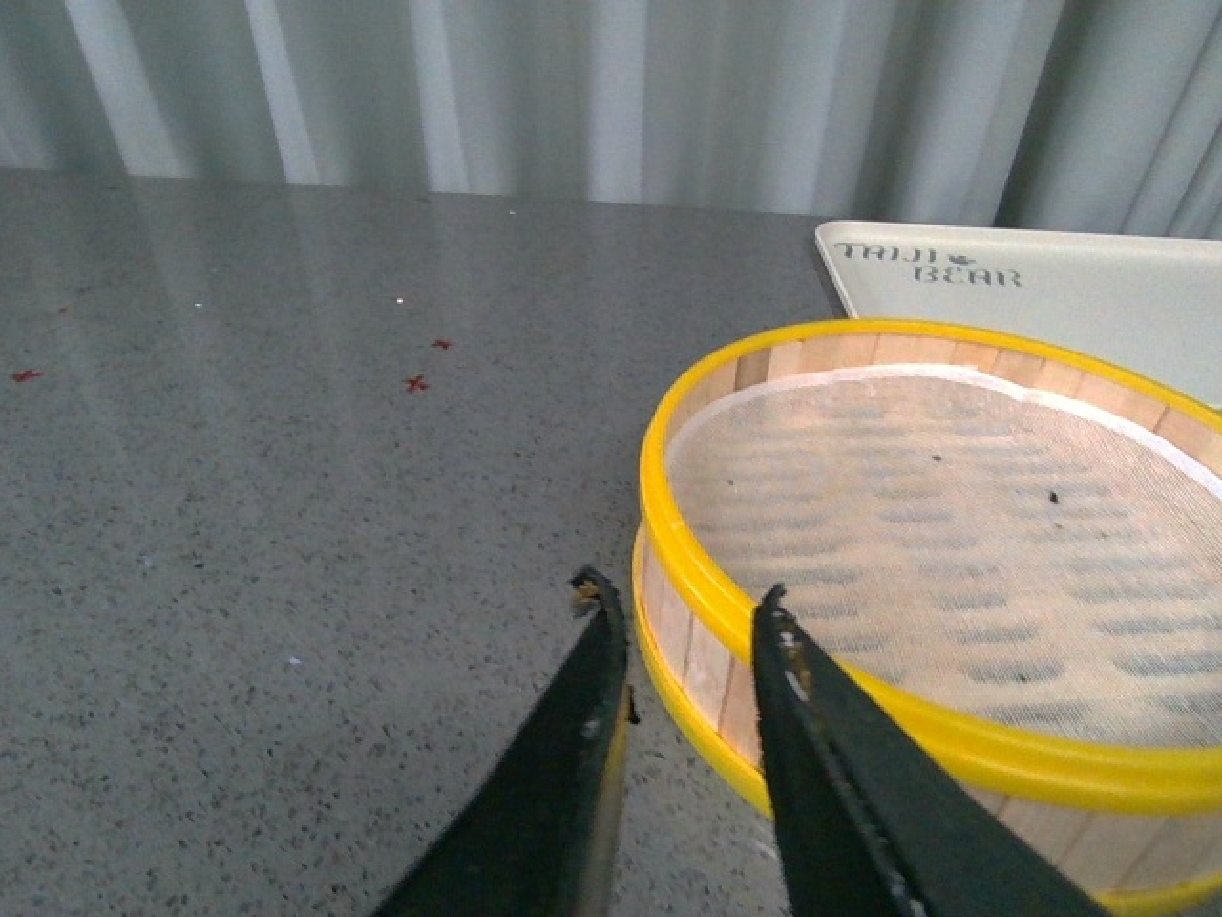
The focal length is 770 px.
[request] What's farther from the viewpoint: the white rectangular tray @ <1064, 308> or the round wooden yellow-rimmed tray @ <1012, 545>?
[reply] white rectangular tray
